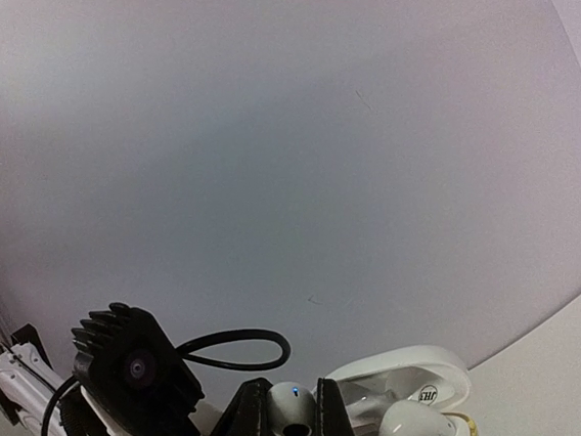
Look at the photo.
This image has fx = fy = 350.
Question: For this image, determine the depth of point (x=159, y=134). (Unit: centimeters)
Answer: 40.7 cm.

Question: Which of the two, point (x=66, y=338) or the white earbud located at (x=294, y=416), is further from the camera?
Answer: Farther: point (x=66, y=338)

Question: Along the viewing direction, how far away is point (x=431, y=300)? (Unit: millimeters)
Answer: 450 mm from the camera.

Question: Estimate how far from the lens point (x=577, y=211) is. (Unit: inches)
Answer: I'd estimate 17.5 in.

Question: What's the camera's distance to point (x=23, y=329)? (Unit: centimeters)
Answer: It's about 34.5 cm away.

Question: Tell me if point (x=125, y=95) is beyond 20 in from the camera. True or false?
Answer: False.

